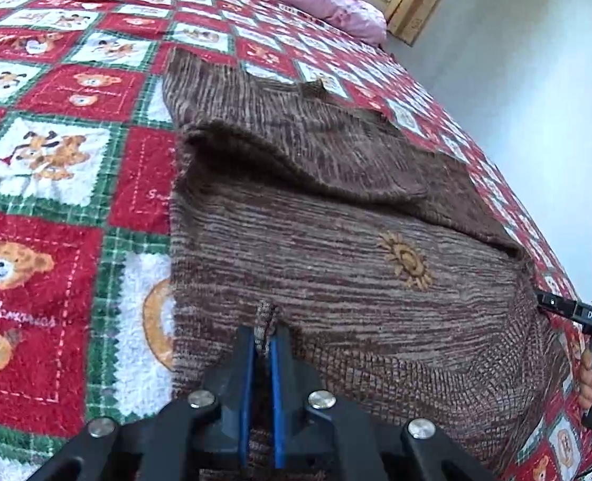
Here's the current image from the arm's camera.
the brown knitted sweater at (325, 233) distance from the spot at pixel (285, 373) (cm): 12.6
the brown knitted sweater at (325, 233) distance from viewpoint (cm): 20.5
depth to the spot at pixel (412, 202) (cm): 28.5
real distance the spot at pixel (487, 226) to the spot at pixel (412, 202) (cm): 14.8
